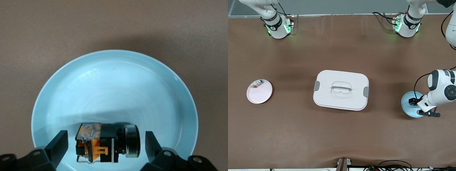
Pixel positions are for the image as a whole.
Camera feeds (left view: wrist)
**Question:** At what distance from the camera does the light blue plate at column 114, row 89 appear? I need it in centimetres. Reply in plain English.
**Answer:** The estimated depth of the light blue plate at column 114, row 89 from the camera is 15.7 cm.

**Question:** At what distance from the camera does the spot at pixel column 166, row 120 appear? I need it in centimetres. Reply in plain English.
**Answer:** The estimated depth of the spot at pixel column 166, row 120 from the camera is 16.5 cm.

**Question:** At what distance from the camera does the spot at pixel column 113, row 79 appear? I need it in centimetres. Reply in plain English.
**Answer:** The estimated depth of the spot at pixel column 113, row 79 from the camera is 15.4 cm.

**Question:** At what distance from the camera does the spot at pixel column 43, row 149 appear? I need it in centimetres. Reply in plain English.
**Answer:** The estimated depth of the spot at pixel column 43, row 149 from the camera is 11.3 cm.

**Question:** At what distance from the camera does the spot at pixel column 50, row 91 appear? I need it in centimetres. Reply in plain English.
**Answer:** The estimated depth of the spot at pixel column 50, row 91 from the camera is 14.8 cm.

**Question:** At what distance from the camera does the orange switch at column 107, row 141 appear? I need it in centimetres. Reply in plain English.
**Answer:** The estimated depth of the orange switch at column 107, row 141 from the camera is 13.8 cm.

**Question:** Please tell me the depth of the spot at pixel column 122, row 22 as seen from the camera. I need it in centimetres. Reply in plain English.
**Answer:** The spot at pixel column 122, row 22 sits 14.7 cm from the camera.

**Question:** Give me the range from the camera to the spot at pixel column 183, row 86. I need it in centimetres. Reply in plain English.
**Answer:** In camera coordinates, the spot at pixel column 183, row 86 has a depth of 14.2 cm.

